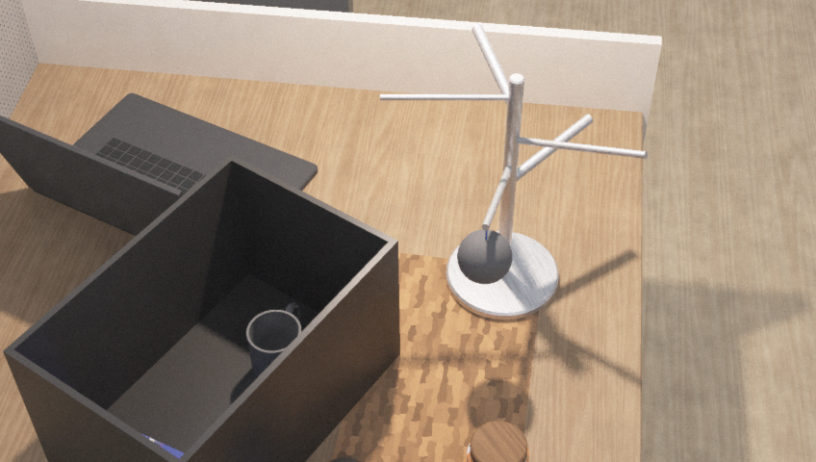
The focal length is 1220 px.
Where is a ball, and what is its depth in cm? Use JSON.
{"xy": [484, 257], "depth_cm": 144.2}
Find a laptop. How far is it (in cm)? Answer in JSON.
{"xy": [141, 149], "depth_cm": 185.9}
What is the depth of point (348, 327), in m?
1.43
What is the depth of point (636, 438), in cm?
151.3
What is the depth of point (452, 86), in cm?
194.0
